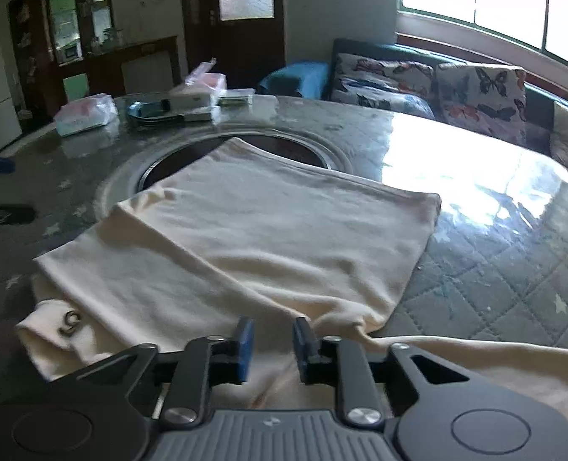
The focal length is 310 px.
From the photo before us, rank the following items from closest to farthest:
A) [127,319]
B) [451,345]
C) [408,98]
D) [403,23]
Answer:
[451,345], [127,319], [408,98], [403,23]

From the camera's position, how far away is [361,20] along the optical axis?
1717mm

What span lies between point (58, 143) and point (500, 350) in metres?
0.77

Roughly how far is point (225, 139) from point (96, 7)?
3.44 meters

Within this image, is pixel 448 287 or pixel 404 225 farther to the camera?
pixel 404 225

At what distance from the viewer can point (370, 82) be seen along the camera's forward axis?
166.8 cm

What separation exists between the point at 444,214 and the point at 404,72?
1.74 meters

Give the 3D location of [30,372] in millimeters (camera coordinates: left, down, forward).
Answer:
(188, 103, 157)

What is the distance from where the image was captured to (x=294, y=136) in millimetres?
461

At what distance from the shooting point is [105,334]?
0.576 feet

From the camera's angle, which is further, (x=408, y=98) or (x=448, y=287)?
(x=408, y=98)

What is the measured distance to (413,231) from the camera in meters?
0.27

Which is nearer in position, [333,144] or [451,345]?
[451,345]

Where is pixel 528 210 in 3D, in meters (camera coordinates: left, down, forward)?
(-0.322, -0.032, 0.320)

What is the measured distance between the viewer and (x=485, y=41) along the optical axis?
183.2cm

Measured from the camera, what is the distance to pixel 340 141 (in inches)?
17.59

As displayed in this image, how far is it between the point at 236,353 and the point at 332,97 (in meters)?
1.78

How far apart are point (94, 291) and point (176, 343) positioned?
0.271 ft

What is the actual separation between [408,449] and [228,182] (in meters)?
0.33

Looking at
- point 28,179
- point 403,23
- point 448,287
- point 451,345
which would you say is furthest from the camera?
point 403,23

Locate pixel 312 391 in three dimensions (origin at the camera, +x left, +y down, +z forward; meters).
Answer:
(-0.016, 0.087, 0.155)

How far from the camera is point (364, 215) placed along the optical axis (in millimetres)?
291

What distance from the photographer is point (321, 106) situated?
1.913 ft
